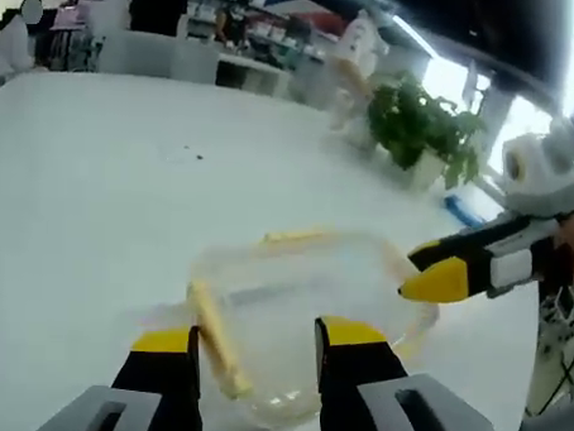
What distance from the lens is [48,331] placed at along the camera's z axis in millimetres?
113

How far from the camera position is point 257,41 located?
345.3 cm

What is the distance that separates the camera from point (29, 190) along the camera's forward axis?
0.189 metres

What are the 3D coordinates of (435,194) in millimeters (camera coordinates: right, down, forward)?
(475, -61, 760)

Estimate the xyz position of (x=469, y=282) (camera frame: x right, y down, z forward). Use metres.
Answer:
(0.121, 0.045, 0.142)

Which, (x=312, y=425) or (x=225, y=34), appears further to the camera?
(x=225, y=34)

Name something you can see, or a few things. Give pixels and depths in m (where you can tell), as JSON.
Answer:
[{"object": "clear food container", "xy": [306, 312]}, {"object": "white table", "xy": [33, 211], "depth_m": 0.174}]

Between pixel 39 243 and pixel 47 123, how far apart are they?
30.0 centimetres

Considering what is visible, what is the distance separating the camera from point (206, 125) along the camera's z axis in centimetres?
50.5

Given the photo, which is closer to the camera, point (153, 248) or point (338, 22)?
point (153, 248)

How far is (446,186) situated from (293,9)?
4.383m

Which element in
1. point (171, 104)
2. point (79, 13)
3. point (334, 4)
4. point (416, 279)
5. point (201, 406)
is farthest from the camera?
point (334, 4)

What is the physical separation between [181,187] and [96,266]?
154 millimetres

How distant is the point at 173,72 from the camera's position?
761 millimetres

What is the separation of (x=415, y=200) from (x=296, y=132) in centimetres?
35.8

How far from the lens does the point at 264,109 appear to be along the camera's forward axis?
805 millimetres

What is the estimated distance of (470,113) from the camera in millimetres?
591

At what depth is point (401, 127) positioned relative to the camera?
0.619 meters
